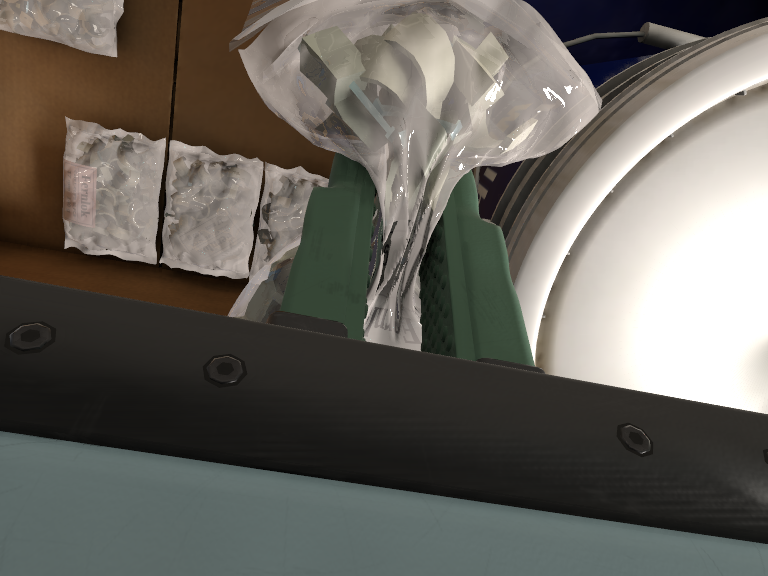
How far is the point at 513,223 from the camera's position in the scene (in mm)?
263

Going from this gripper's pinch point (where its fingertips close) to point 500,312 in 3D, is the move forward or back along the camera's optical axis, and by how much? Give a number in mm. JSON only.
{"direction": "back", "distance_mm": 51}

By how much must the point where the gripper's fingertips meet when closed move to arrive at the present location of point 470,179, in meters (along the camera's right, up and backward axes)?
(0.018, -0.002, 0.012)

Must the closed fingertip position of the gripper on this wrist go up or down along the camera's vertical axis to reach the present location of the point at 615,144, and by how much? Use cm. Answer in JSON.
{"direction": "up", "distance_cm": 3.1}

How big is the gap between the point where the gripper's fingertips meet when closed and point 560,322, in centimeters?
15.6

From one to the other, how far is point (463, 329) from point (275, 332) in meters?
0.04

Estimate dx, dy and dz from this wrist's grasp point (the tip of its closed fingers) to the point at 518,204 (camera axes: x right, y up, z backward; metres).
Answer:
(0.068, 0.015, -0.138)

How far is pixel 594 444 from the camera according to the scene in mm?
64

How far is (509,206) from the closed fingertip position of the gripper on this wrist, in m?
0.17

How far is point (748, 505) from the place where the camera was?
0.205 ft

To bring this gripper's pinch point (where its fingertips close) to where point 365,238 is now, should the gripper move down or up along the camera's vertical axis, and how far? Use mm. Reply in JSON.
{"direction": "down", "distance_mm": 20}

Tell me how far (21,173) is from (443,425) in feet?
2.14

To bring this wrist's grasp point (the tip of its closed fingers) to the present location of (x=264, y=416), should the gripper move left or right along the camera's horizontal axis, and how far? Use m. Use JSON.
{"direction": "left", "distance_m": 0.017}

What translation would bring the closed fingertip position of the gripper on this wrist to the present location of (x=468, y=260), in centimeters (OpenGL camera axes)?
(1.3, -2.5, 4.1)

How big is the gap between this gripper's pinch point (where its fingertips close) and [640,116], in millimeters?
134

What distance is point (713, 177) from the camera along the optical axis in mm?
247

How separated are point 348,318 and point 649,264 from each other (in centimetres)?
22.0

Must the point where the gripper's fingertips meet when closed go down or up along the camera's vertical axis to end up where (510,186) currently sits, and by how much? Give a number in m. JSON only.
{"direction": "up", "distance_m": 0.028}

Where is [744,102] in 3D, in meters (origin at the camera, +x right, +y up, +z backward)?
(0.160, 0.083, -0.237)

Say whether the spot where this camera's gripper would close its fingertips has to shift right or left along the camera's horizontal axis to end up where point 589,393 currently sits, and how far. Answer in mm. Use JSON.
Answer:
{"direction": "right", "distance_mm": 23}
